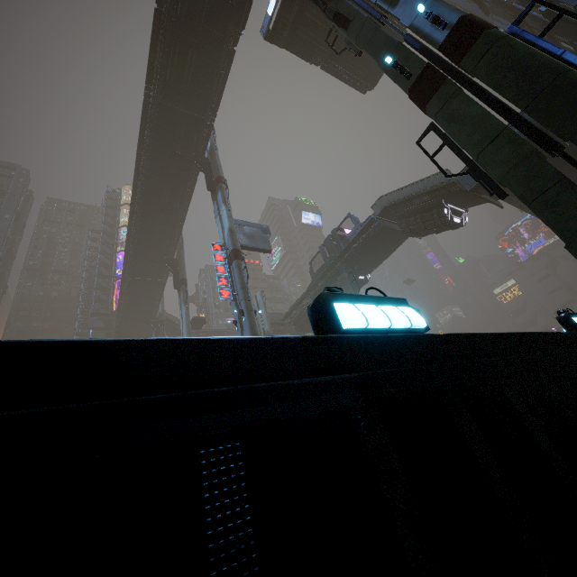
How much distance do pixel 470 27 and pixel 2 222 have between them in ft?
261

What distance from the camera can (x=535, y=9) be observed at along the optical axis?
23.6 metres

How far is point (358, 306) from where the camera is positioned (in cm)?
254

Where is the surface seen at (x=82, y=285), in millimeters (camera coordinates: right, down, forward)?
(-42107, -645, 58969)

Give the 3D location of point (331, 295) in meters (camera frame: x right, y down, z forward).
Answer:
(0.37, 0.06, 2.49)

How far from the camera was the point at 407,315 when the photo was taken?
2766 millimetres

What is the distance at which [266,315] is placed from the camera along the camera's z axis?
1569 inches

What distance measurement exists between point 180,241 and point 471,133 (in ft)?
126

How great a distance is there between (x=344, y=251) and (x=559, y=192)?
22.9 m

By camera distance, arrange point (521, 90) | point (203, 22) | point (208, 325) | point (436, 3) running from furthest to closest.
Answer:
point (208, 325) → point (203, 22) → point (436, 3) → point (521, 90)

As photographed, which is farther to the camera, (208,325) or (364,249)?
(208,325)

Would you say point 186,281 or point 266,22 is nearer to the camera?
point 266,22

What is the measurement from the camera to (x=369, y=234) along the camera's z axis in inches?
1050

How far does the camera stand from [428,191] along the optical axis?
21.2m

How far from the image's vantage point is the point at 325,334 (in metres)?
2.29

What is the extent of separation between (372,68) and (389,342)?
31740 mm

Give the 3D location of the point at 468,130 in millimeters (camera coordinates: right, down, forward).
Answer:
(4634, -4077, 7434)

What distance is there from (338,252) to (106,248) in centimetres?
5526

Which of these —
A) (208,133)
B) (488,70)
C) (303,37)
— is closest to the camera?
(488,70)

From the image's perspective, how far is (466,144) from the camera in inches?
294

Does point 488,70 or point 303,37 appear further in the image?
point 303,37

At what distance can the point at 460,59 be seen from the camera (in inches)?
304

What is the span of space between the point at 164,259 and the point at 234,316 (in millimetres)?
22776
